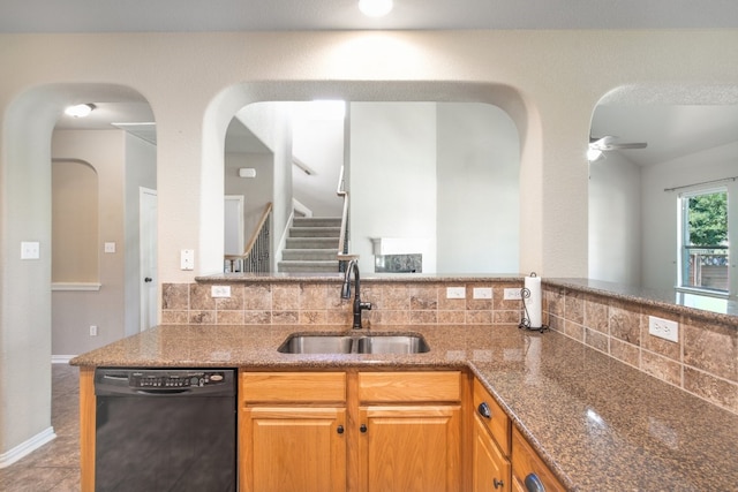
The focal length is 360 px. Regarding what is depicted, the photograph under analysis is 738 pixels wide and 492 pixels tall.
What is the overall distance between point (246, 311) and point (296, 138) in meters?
6.79

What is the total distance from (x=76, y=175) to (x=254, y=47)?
3.26 meters

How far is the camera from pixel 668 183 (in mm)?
5582

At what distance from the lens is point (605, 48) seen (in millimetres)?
2051

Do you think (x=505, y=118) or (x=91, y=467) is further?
(x=505, y=118)

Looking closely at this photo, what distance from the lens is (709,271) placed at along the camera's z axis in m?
5.00

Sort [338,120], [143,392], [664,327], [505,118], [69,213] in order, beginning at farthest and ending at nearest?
[338,120] > [505,118] > [69,213] > [143,392] > [664,327]

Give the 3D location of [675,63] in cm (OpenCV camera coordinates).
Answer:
(171, -102, 203)

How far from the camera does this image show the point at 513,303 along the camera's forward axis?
2078 millimetres

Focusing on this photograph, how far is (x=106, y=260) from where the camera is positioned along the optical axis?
4.02 meters

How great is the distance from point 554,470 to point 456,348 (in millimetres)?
835

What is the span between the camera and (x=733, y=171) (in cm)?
449

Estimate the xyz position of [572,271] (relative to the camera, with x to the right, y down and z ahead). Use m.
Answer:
(1.16, 0.14, 2.07)

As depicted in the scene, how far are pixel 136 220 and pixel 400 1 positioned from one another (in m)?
3.80

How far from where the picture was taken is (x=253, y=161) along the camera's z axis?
17.0 ft

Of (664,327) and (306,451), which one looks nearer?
(664,327)

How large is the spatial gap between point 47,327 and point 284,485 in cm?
212

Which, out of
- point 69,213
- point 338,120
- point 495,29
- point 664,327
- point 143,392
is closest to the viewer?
point 664,327

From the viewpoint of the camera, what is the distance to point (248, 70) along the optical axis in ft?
6.82

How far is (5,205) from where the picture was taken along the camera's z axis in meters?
2.13

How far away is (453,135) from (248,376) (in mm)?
4550

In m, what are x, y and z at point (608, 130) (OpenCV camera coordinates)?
(3.51, -1.69, 5.34)

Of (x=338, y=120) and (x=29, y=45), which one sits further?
(x=338, y=120)
